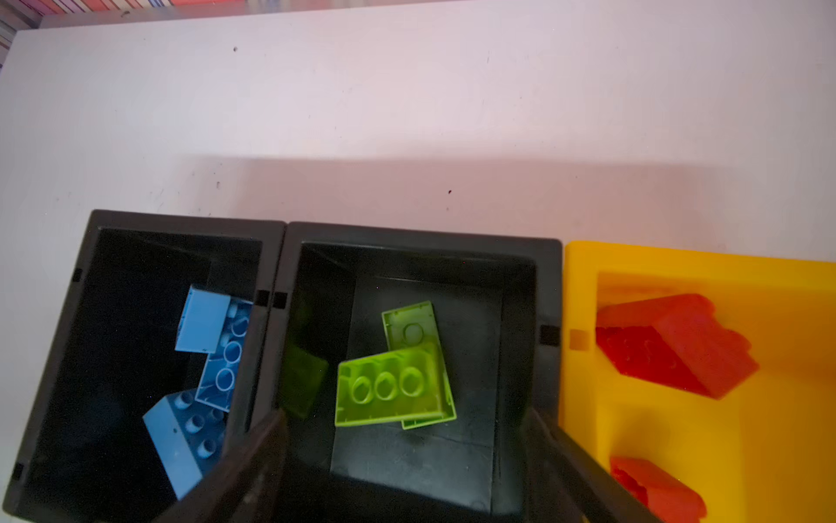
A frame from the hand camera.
**Question:** Before grasping, the arm should get the blue brick at pixel (184,423) into the image centre. Should the camera yaw left or right?
**Answer:** left

**Question:** If you number the objects in this photo along a horizontal line so that the blue brick at pixel (184,423) gets a smaller number than the lime green lego at pixel (390,387), do you start counting from the right or left?
**Answer:** left

**Question:** Where would you grab the yellow container at pixel (747,447), its right or left side, to pull it out toward the nearest side edge of the image?
**Answer:** right

